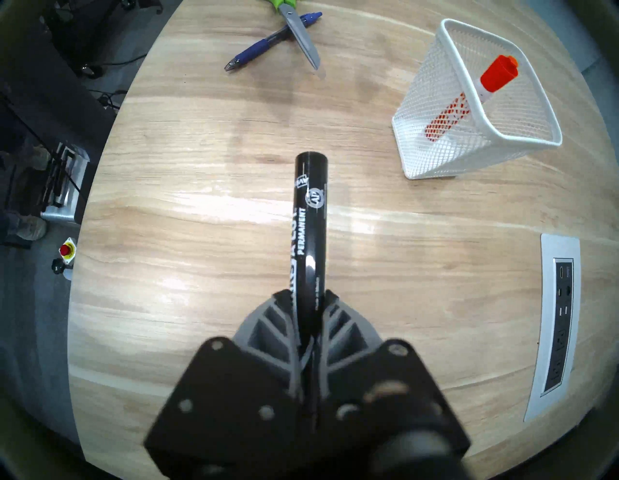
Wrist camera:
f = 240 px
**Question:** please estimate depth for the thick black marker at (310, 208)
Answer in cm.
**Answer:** About 11.6 cm from the camera.

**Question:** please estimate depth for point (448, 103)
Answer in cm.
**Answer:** About 14.1 cm from the camera.

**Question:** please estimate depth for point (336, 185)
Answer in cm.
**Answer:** About 21.4 cm from the camera.

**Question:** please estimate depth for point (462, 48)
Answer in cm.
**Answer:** About 14.7 cm from the camera.

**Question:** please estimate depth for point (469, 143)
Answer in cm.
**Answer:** About 13.5 cm from the camera.

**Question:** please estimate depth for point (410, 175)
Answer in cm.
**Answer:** About 21.4 cm from the camera.

